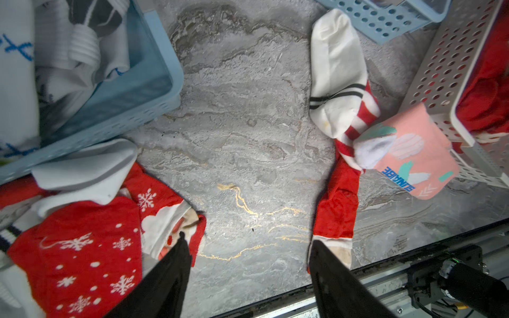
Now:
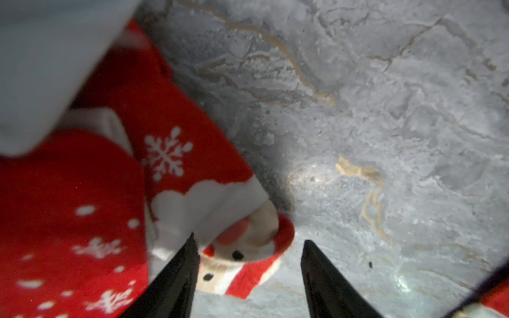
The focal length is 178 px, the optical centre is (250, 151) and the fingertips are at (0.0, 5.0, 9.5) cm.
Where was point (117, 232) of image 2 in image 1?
[129, 234]
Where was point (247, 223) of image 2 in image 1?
[182, 220]
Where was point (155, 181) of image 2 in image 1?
[142, 211]
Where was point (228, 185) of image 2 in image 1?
[173, 206]
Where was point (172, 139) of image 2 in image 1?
[148, 193]
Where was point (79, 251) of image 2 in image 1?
[115, 245]
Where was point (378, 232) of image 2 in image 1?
[248, 211]
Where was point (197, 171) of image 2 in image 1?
[159, 203]
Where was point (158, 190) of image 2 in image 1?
[144, 216]
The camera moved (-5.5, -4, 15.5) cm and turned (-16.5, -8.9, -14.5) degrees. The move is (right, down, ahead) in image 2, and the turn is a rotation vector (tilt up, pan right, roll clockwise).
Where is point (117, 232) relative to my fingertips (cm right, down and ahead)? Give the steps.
In image 1: (129, 234)
Lens distortion: small
With the camera's turn undone = (129, 234) rotated by (16.5, 8.9, 14.5) degrees = (163, 149)
Disparity in y = 149 - 232 = -83 px
Pixels from centre = 149 - 151 = -2 px
Depth = (focal length * move down - pixels from centre * move ahead) / disparity = (178 * (-4) - (-2) * 15.5) / (-83) = (-712 - (-31)) / (-83) = -681 / (-83) = 8.2 cm
Right of the camera ≈ -6.1 cm
Down from the camera ≈ 3.5 cm
Offset = (right, down, depth) - fingertips = (-6.1, 3.5, 8.2) - (0.0, 5.0, 9.5) = (-6.1, -1.5, -1.3) cm
Would closing now pinch that exact spot? no
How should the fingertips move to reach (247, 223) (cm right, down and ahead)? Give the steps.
In image 1: (182, 220)
Lens distortion: small
With the camera's turn undone = (182, 220) rotated by (16.5, 8.9, 14.5) degrees = (207, 150)
Disparity in y = 150 - 223 = -73 px
Pixels from centre = 150 - 151 = -1 px
Depth = (focal length * move down - pixels from centre * move ahead) / disparity = (178 * (-4) - (-1) * 15.5) / (-73) = (-712 - (-15.5)) / (-73) = -696.5 / (-73) = 9.5 cm
Right of the camera ≈ -0.2 cm
Down from the camera ≈ 3.6 cm
Offset = (right, down, depth) - fingertips = (-0.2, 3.6, 9.5) - (0.0, 5.0, 9.5) = (-0.2, -1.4, 0.0) cm
Would closing now pinch that exact spot? maybe
